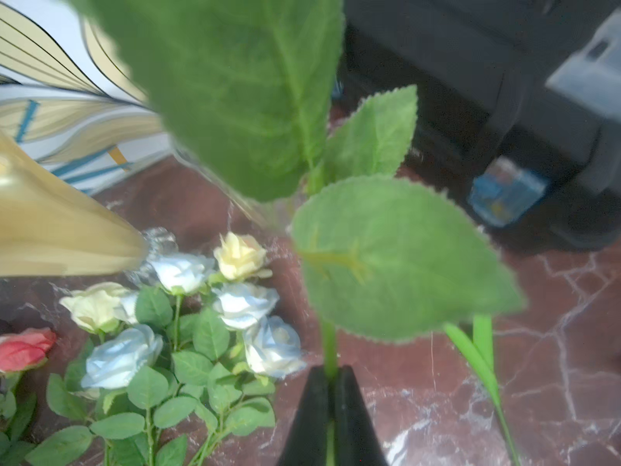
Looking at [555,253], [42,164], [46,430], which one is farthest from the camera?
[42,164]

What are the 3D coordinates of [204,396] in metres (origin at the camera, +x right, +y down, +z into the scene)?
(-0.132, 0.191, 0.342)

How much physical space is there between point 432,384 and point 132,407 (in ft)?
1.203

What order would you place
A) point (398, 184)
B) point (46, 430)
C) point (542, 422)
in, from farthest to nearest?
point (46, 430) > point (542, 422) > point (398, 184)

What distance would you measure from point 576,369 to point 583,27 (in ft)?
1.009

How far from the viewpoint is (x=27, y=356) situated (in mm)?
424

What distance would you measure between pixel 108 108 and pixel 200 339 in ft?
1.239

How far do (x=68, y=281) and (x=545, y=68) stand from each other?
691mm

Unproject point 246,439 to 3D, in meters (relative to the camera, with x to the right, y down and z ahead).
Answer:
(-0.079, 0.240, 0.336)

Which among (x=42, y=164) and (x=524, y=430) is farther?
(x=42, y=164)

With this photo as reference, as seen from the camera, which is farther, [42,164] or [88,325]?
[42,164]

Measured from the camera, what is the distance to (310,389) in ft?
0.263

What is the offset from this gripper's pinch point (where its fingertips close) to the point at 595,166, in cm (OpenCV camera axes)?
(18.6, -9.1, 6.7)

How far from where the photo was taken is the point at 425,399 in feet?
0.973

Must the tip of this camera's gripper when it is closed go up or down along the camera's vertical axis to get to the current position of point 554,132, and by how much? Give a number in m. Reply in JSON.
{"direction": "up", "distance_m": 0.117}

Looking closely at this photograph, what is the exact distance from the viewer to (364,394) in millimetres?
314

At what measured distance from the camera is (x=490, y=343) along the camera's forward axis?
0.288 m

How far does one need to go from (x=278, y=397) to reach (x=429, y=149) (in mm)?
334

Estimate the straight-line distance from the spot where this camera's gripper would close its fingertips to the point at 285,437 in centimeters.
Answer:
29.4

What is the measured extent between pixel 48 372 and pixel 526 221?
0.680 m

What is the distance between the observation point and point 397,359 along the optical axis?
1.035 feet

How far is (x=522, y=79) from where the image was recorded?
182 millimetres

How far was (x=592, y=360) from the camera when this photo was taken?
10.43 inches

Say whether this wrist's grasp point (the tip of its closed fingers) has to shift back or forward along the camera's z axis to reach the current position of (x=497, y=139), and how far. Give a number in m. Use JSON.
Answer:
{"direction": "forward", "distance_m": 0.104}

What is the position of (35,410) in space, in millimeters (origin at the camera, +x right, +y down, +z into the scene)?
(-412, 250, 429)

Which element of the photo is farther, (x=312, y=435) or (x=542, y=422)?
(x=542, y=422)

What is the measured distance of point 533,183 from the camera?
0.660 ft
